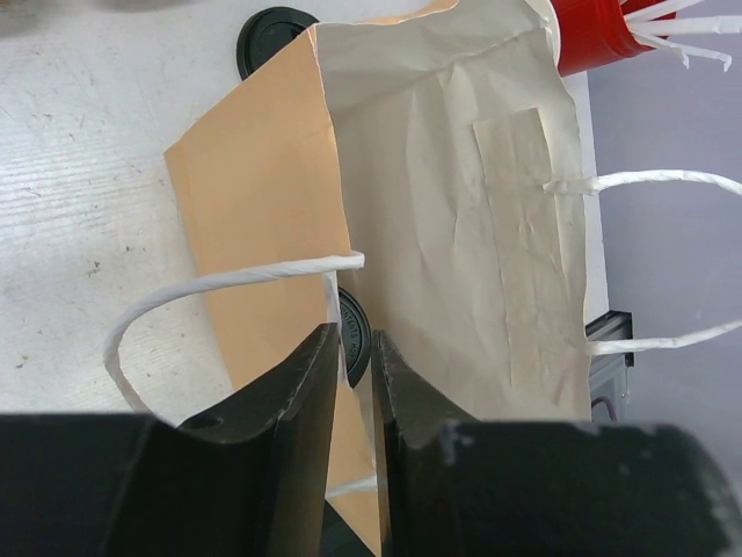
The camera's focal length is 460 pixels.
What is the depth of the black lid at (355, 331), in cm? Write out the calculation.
Physical size ≈ 5.7 cm
Edge pixels: (353, 299), (358, 381)
Size in pixels = √((358 − 353)² + (381 − 299)²) = 82 px
Depth = focal length × physical size / size in pixels = 460 × 5.7 / 82 = 32.0 cm
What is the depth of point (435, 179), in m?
0.265
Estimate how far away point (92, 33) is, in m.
0.316
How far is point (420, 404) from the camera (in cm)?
8.4
